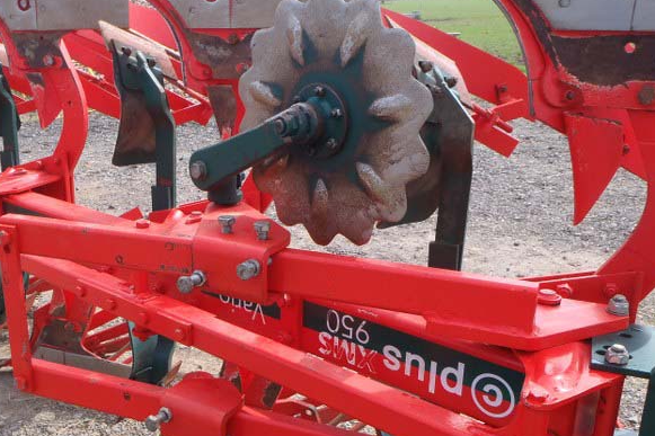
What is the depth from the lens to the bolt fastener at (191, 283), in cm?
135.6
